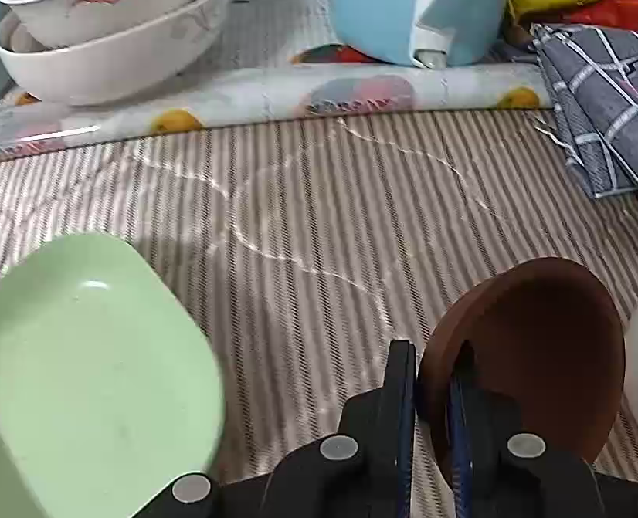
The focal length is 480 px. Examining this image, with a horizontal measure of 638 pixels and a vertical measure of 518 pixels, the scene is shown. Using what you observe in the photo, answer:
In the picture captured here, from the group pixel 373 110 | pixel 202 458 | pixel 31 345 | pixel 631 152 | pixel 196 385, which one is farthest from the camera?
pixel 373 110

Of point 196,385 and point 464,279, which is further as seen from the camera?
point 464,279

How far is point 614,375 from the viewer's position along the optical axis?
4.74 inches

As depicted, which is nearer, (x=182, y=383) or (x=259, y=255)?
(x=182, y=383)

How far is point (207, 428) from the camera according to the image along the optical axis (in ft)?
0.57

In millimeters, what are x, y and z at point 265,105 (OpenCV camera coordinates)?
(-38, -99, 299)

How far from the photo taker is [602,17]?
34.0 centimetres

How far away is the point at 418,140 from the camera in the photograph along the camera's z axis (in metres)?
0.31

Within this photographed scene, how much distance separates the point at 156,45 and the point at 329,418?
0.23m

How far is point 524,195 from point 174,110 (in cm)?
23.8

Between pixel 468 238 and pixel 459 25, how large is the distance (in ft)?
0.53

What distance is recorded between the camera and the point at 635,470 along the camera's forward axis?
188 mm

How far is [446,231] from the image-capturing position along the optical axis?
271 mm

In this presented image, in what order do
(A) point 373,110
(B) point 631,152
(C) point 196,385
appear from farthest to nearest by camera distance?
(A) point 373,110
(B) point 631,152
(C) point 196,385

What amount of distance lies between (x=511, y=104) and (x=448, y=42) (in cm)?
6.7

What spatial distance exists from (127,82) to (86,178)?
6.7 cm

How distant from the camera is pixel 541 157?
0.30 m

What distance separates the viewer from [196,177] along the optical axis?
0.953 ft

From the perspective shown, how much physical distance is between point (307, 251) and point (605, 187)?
20.2cm

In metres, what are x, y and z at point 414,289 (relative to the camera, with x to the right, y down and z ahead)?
(0.050, 0.016, 0.249)

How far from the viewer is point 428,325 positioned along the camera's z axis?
0.780 ft

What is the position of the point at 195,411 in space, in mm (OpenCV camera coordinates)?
(-54, 63, 188)

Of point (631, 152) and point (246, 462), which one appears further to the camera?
point (631, 152)
